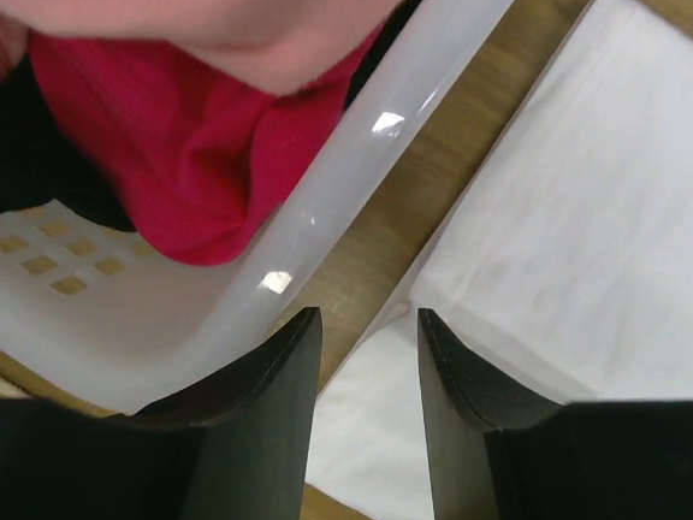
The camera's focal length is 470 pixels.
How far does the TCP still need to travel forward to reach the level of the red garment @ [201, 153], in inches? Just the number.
0.7
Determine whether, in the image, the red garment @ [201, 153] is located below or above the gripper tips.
above
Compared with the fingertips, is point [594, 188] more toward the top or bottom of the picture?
top
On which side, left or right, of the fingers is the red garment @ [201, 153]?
left
